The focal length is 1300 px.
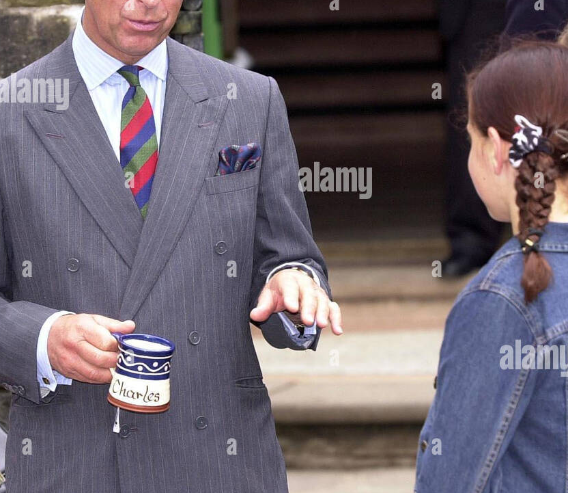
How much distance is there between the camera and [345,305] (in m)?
6.68

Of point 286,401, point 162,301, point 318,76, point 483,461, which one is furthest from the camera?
point 318,76

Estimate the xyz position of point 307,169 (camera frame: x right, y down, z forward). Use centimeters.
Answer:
(16, -51, 868)

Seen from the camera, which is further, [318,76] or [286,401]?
[318,76]

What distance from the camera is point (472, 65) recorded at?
6319 millimetres

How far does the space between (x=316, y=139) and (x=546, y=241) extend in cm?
690

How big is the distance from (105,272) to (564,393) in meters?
1.04

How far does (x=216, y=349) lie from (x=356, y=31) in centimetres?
682

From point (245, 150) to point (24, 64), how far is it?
1.81 m

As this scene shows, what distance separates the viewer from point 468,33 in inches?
252

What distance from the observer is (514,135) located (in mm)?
2185

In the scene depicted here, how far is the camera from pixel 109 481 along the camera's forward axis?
8.99 feet

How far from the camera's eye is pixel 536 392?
7.07 feet

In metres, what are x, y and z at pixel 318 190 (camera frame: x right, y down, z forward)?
(0.25, -0.40, 9.26)

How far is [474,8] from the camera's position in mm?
6396

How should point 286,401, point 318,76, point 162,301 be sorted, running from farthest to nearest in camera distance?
point 318,76, point 286,401, point 162,301

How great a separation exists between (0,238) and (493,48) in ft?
10.7

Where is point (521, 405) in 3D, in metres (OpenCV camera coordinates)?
(0.39, 0.26, 2.12)

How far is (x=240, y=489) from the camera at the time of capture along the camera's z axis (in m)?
2.78

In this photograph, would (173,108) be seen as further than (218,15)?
No

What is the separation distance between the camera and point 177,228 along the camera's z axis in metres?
2.73

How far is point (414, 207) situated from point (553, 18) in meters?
4.15
